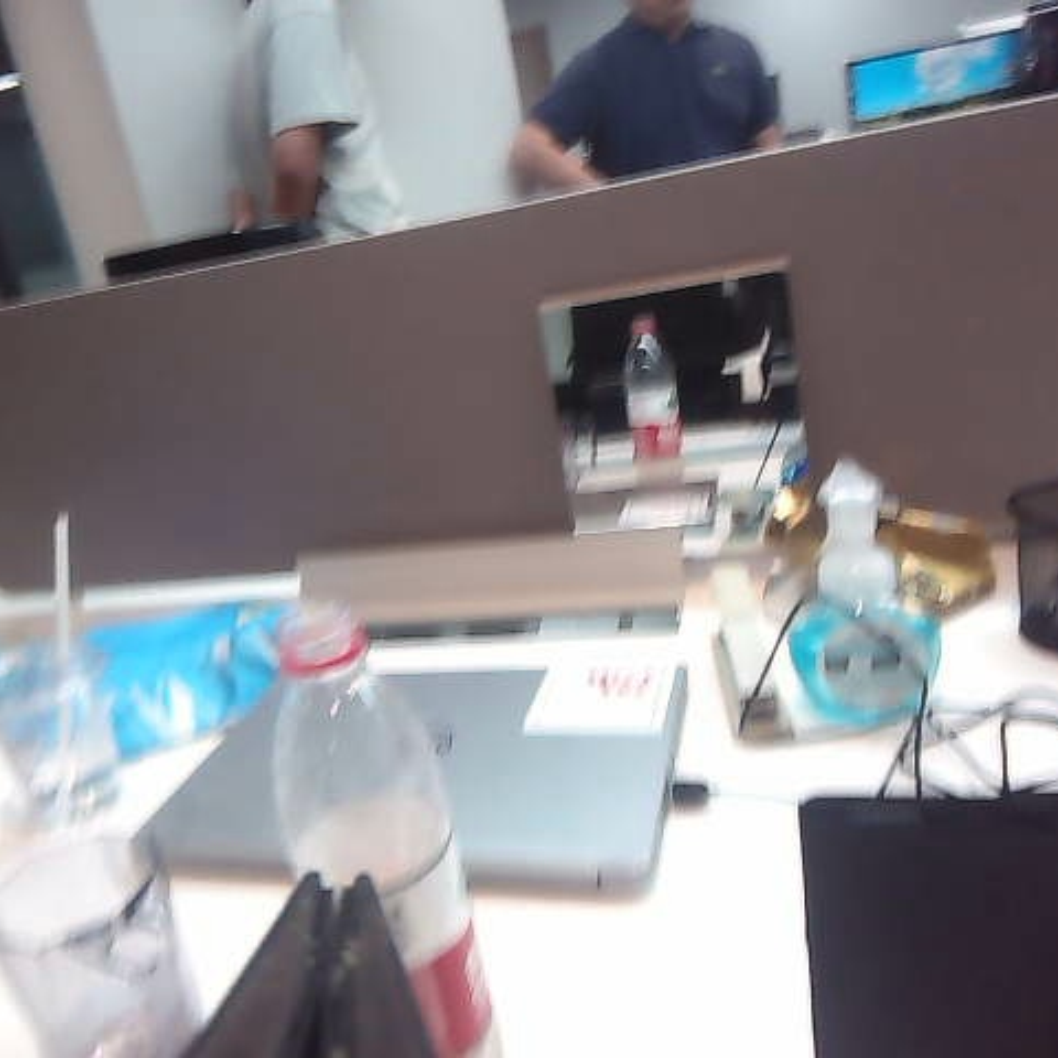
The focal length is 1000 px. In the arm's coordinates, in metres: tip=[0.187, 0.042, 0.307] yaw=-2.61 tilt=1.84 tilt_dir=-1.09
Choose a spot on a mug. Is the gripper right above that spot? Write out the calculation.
Mug: at (93, 951)
Spot straight below the gripper: below the picture
Gap right in the picture ≈ -0.170 m
Gap up in the picture ≈ 0.262 m
Picture right, in the arm's axes = (cos(yaw), sin(yaw)) = (cos(-2.61), sin(-2.61)) = (-0.862, -0.507)
Picture up, in the arm's axes = (-sin(yaw), cos(yaw)) = (0.507, -0.862)
Move = gap right * picture right + gap up * picture up = -0.170 * (-0.862, -0.507) + 0.262 * (0.507, -0.862) = (0.279, -0.140) m
Target = tip + move = (0.187, 0.042) + (0.279, -0.140) = (0.466, -0.098) m
Length of the move = sqrt(0.279^2 + (-0.140)^2) = 0.312 m
Lined up (within 0.02 m)? 0.312 >= 0.02, so no
